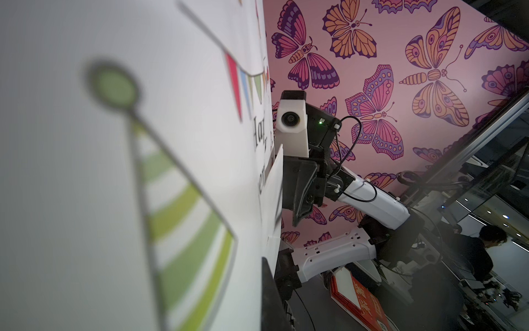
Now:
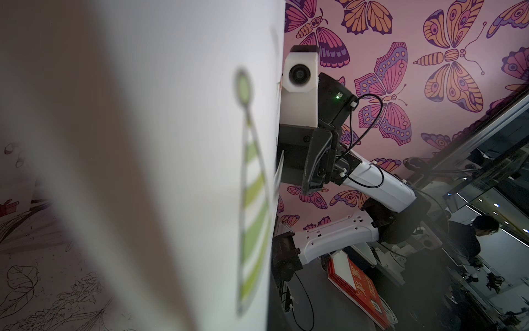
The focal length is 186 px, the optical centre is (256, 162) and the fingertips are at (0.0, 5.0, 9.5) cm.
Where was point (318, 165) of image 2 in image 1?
[307, 193]
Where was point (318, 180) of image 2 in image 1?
[307, 206]
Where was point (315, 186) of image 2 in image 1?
[304, 212]
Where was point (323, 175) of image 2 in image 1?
[311, 201]
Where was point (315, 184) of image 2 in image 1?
[305, 210]
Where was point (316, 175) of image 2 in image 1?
[306, 202]
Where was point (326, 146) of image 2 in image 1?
[313, 177]
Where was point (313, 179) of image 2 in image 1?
[303, 205]
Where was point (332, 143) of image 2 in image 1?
[319, 173]
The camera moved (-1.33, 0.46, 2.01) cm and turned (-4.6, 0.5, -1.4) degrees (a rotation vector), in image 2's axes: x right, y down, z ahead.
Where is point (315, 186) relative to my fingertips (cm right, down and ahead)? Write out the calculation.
Same point in image 1: (304, 212)
Lens distortion: small
With the camera's turn undone = (304, 212) rotated by (4.6, -0.5, 1.4) degrees = (300, 197)
Disparity in x = 300 - 315 = -15 px
Pixels from centre = 300 - 256 = 44 px
Depth = (focal length * move right - pixels from centre * move ahead) / disparity = (186 * (-1.33) - 44 * 2.01) / (-15) = (-247.38 - 88.44) / (-15) = -335.82 / (-15) = 22.4 cm
Right of the camera: about 7.1 cm
Down from the camera: about 2.7 cm
Offset = (right, down, depth) - fingertips = (7.1, 2.7, 22.4) - (0.0, 5.0, 9.5) = (7.1, -2.3, 12.9) cm
If I closed now, would that point be between the fingertips? no
